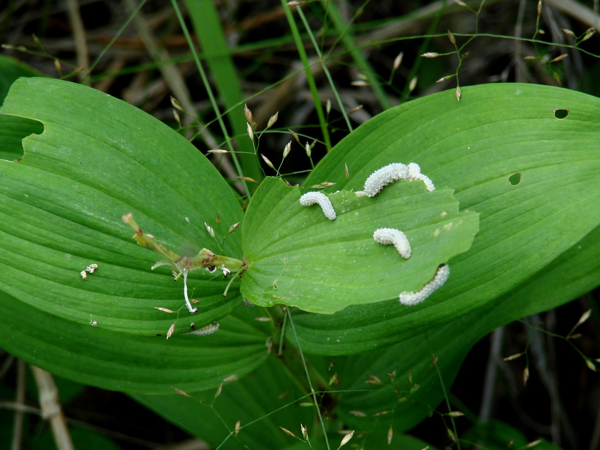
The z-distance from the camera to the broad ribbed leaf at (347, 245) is 0.159 meters.
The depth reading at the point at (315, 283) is 0.155 meters.
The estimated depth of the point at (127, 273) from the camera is 0.168 meters.
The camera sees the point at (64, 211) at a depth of 0.168 meters.
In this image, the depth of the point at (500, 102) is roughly 0.177 meters.
